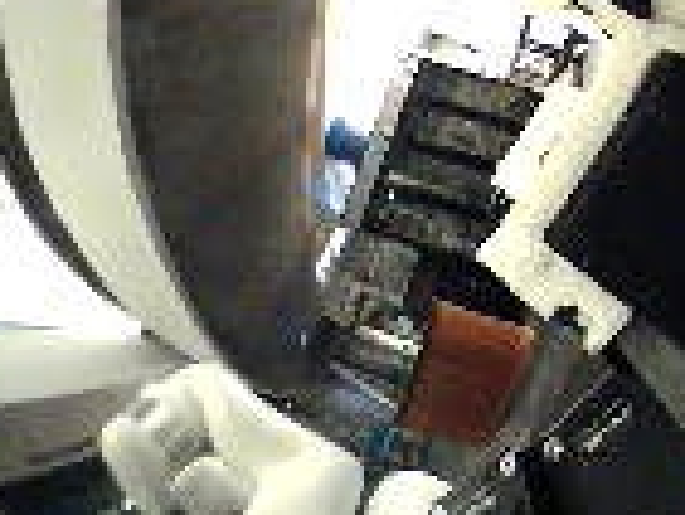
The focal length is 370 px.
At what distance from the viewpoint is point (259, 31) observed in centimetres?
193.7

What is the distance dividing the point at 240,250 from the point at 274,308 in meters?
1.190

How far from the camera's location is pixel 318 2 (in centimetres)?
220.7

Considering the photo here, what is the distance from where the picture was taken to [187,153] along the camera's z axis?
198.4cm

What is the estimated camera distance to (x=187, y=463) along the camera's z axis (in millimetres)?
397

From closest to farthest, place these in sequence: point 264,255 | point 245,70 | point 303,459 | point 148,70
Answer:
1. point 303,459
2. point 148,70
3. point 245,70
4. point 264,255

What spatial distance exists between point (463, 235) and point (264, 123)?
7.142 feet

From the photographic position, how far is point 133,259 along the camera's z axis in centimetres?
249.0

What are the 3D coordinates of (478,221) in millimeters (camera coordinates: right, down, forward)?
(1321, -334, 3451)

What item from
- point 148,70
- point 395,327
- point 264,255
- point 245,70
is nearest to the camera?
point 148,70

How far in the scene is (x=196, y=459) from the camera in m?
0.412

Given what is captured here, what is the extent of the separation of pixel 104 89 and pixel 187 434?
1.558 m

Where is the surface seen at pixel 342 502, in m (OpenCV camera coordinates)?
(-0.010, 0.241, 0.338)

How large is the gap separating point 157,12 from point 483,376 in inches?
118.86

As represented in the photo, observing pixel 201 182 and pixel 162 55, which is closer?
pixel 162 55

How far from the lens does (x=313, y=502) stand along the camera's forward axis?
0.321 metres

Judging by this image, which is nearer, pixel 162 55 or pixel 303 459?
pixel 303 459

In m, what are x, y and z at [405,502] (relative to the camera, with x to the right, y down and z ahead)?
(0.053, 0.258, 0.353)

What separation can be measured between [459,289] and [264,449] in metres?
3.457

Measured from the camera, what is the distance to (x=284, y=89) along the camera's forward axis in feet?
8.038

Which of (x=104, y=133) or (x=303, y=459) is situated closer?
(x=303, y=459)

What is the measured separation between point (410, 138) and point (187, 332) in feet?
8.849

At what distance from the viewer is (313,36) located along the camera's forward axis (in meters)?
2.396
